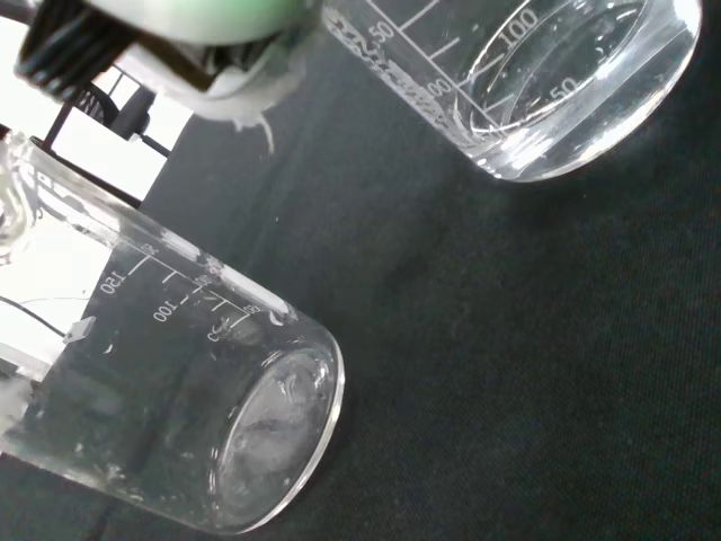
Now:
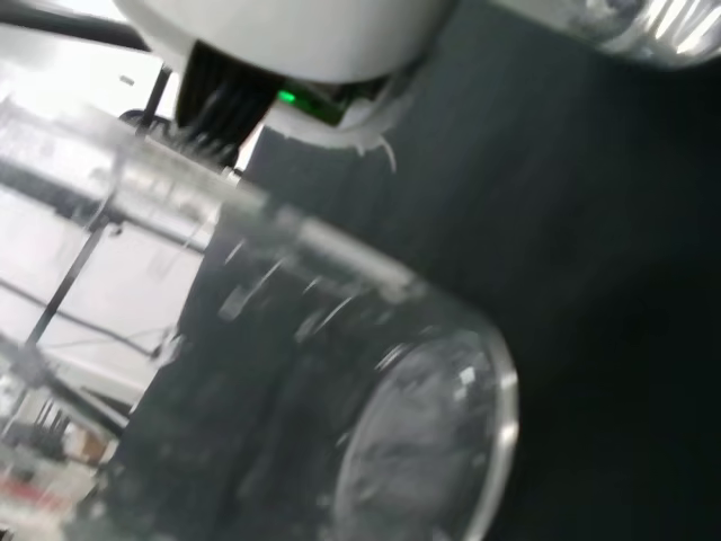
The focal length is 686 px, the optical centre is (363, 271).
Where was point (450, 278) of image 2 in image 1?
[320, 303]
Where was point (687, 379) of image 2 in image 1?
[432, 387]
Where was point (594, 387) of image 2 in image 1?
[389, 387]
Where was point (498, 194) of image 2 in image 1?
[360, 247]
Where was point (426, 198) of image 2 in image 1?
[313, 236]
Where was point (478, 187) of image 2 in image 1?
[348, 238]
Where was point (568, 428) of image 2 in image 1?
[371, 411]
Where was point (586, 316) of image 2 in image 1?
[393, 343]
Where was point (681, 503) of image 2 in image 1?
[416, 454]
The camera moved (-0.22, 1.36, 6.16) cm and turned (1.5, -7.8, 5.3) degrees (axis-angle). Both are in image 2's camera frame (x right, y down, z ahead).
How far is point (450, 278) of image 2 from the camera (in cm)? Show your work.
In image 1: (320, 303)
Lens distortion: small
With the camera's turn undone = (320, 303) rotated by (-1.5, 7.8, -5.3) degrees = (417, 321)
Parallax in y = 321 - 278 = 43 px
Pixels from centre = 321 - 271 = 50 px
Depth = (focal length * move down - pixels from centre * move ahead) / parallax = (686 * 1.36 - 50 * 6.16) / 43 = (932.96 - 308) / 43 = 624.96 / 43 = 14.5 cm
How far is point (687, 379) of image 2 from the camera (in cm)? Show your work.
In image 1: (432, 387)
Lens distortion: small
With the camera's turn undone = (432, 387) rotated by (-1.5, 7.8, -5.3) degrees = (540, 397)
Parallax in x = 540 - 687 = -147 px
Pixels from centre = 540 - 363 = 177 px
Depth = (focal length * move right - pixels from centre * move ahead) / parallax = (686 * (-0.22) - 177 * 6.16) / (-147) = (-150.92 - 1090.32) / (-147) = -1241.24 / (-147) = 8.4 cm
